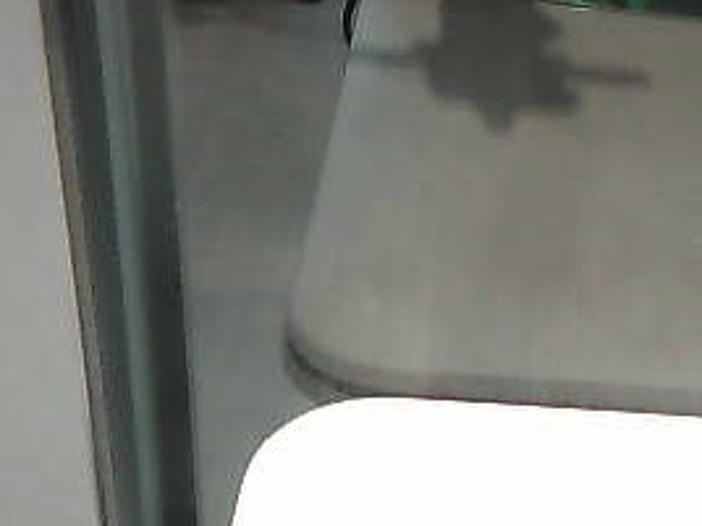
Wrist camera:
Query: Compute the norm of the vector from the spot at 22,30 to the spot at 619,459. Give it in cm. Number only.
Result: 24.2
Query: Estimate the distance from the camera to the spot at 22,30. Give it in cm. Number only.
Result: 31.6
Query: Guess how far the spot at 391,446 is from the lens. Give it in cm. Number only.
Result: 42.6
